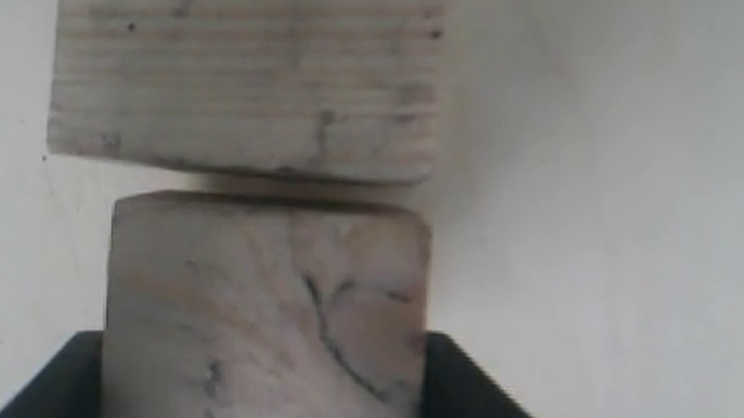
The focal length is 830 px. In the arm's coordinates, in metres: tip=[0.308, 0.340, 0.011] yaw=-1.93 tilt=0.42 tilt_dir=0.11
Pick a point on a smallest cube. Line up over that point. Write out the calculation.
Smallest cube: at (262, 349)
Going straight down, the gripper lands at: (251, 382)
Gap right in the image ≈ 0.005 m
Gap up in the image ≈ 0.009 m
Image right, in the arm's axes = (cos(yaw), sin(yaw)) = (cos(-1.93), sin(-1.93)) = (-0.352, -0.936)
Image up, in the arm's axes = (-sin(yaw), cos(yaw)) = (0.936, -0.352)
Move = gap right × image right + gap up × image up = 0.005 × (-0.352, -0.936) + 0.009 × (0.936, -0.352) = (0.007, -0.008) m
Goal = tip + move = (0.308, 0.340) + (0.007, -0.008) = (0.315, 0.332) m
Length of the move = √(0.007² + (-0.008)²) = 0.011 m
Lined up before the move (within 0.02 m)? 0.011 < 0.02, so yes
